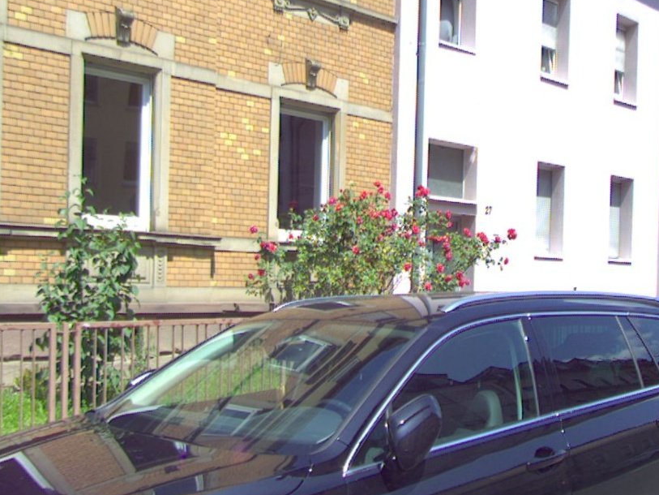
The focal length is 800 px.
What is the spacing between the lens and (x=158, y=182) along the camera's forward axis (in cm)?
952

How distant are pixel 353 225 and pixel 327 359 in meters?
5.17

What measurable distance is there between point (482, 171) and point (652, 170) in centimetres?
570

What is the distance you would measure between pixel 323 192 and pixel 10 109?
460cm

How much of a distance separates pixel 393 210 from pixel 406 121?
2.66 meters

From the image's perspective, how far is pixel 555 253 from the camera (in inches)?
589

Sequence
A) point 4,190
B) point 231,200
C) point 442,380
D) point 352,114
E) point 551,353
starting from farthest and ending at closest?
point 352,114, point 231,200, point 4,190, point 442,380, point 551,353

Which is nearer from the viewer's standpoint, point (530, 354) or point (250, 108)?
point (530, 354)

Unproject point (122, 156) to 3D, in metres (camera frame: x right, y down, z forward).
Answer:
(-2.97, -1.26, 11.56)

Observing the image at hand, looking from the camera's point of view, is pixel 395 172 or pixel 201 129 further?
pixel 395 172

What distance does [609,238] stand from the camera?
52.5 feet

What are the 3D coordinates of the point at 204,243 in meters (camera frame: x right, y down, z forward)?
(-1.54, -0.04, 9.84)

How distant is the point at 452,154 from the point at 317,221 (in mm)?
4065

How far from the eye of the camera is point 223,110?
33.7 feet

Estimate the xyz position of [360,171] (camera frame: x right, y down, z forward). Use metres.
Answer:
(0.43, -1.06, 11.77)

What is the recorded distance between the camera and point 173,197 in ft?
31.6

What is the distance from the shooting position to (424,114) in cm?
1234

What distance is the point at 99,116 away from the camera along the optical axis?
12.2m

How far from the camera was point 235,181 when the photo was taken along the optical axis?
34.1ft

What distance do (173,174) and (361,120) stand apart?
3.30 m

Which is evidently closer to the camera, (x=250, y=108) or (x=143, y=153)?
(x=143, y=153)

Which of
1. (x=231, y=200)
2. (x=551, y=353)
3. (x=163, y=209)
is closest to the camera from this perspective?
(x=551, y=353)

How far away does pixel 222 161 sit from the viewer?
33.6 ft
